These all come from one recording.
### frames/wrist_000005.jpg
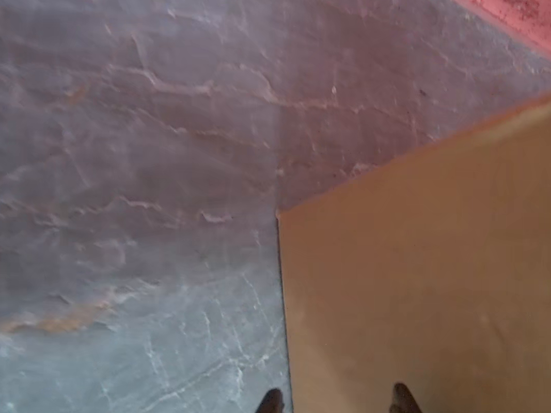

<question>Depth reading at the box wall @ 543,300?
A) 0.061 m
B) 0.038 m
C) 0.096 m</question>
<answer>A) 0.061 m</answer>
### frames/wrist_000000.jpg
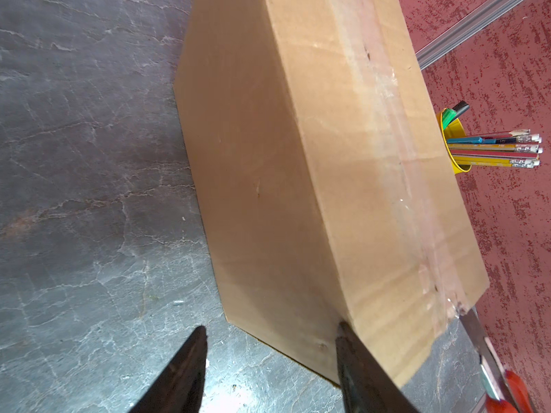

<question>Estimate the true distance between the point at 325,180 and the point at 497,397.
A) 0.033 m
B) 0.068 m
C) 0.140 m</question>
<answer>C) 0.140 m</answer>
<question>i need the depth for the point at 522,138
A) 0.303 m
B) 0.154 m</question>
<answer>A) 0.303 m</answer>
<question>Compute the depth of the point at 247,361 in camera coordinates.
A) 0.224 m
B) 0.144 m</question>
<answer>A) 0.224 m</answer>
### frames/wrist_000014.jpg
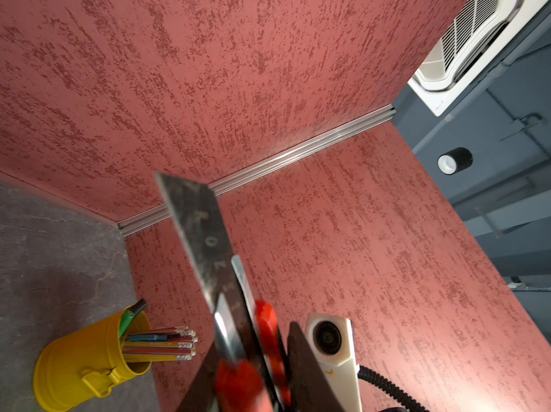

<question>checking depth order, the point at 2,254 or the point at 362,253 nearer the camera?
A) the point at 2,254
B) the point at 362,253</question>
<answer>A) the point at 2,254</answer>
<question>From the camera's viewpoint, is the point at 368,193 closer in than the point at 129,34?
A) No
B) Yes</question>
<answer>A) No</answer>
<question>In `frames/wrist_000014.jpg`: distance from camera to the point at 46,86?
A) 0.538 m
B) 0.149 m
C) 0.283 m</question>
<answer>C) 0.283 m</answer>
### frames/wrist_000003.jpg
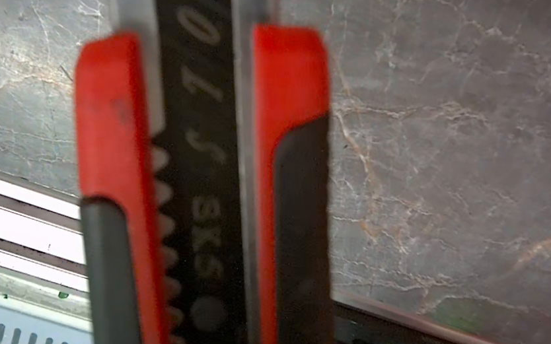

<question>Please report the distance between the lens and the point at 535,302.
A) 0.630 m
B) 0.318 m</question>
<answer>B) 0.318 m</answer>
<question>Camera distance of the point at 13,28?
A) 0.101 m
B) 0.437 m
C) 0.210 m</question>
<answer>C) 0.210 m</answer>
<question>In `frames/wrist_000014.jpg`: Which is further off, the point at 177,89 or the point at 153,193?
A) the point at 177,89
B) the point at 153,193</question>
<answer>B) the point at 153,193</answer>
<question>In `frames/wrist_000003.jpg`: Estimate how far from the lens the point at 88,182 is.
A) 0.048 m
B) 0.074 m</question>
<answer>A) 0.048 m</answer>
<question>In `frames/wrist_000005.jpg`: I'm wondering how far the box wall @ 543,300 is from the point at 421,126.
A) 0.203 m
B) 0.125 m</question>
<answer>A) 0.203 m</answer>
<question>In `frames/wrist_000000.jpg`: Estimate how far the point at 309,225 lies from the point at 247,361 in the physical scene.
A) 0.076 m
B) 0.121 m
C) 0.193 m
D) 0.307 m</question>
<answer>C) 0.193 m</answer>
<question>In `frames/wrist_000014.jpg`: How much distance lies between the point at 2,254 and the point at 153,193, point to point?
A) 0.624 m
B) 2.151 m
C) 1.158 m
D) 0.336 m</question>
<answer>D) 0.336 m</answer>
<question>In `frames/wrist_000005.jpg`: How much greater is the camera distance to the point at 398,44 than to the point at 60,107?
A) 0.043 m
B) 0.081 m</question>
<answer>B) 0.081 m</answer>
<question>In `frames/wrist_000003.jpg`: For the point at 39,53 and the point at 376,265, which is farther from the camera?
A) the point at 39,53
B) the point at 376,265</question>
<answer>B) the point at 376,265</answer>
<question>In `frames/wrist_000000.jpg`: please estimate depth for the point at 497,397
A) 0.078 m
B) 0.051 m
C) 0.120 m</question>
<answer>C) 0.120 m</answer>
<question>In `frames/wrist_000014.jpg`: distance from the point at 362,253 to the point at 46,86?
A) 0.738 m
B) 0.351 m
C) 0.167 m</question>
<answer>A) 0.738 m</answer>
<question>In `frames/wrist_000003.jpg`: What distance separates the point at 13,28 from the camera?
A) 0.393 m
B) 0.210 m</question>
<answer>B) 0.210 m</answer>
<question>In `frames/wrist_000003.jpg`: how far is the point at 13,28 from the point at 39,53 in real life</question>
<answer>0.016 m</answer>
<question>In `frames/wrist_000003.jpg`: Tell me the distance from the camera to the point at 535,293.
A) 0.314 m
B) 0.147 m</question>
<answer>A) 0.314 m</answer>
